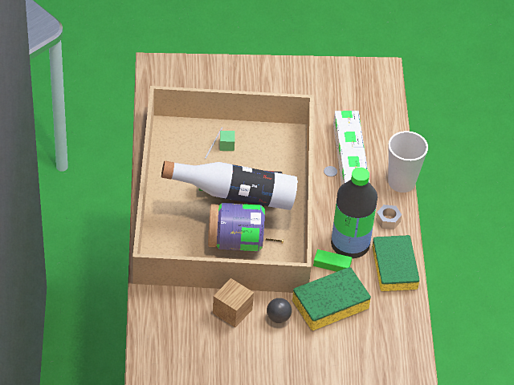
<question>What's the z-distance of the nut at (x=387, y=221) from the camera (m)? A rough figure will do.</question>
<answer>3.0</answer>
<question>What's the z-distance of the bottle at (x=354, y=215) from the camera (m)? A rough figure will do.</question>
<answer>2.8</answer>
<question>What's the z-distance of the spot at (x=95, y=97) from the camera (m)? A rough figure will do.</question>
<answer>4.2</answer>
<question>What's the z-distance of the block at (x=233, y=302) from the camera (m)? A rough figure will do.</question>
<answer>2.8</answer>
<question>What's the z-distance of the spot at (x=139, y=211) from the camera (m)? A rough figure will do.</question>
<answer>2.9</answer>
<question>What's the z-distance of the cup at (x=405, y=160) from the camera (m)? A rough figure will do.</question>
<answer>3.0</answer>
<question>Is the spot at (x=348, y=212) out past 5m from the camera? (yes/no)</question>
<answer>No</answer>
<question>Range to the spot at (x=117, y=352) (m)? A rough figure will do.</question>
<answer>3.7</answer>
